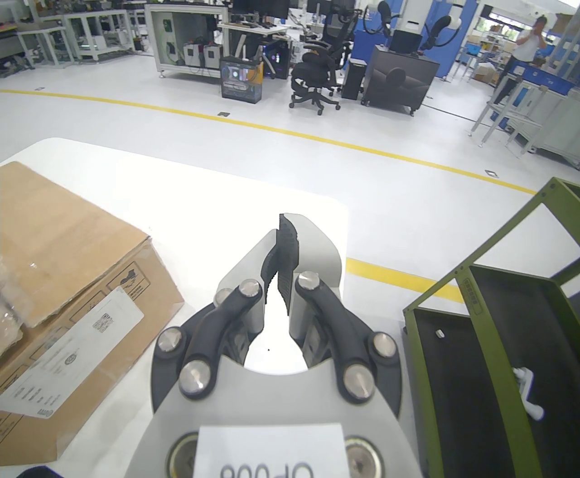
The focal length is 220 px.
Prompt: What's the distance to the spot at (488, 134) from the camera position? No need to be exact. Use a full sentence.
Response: Along the camera's viewing axis, the spot at (488, 134) is 100 in out.

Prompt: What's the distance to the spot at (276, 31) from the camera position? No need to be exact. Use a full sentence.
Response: Along the camera's viewing axis, the spot at (276, 31) is 100 in out.

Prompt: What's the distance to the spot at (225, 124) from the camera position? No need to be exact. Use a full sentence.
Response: Along the camera's viewing axis, the spot at (225, 124) is 88 in out.

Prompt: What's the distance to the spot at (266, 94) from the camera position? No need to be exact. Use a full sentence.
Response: Along the camera's viewing axis, the spot at (266, 94) is 116 in out.

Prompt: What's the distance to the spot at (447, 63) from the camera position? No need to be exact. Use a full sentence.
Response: Along the camera's viewing axis, the spot at (447, 63) is 166 in out.

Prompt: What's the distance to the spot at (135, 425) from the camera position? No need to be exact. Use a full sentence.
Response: Along the camera's viewing axis, the spot at (135, 425) is 10 in out.

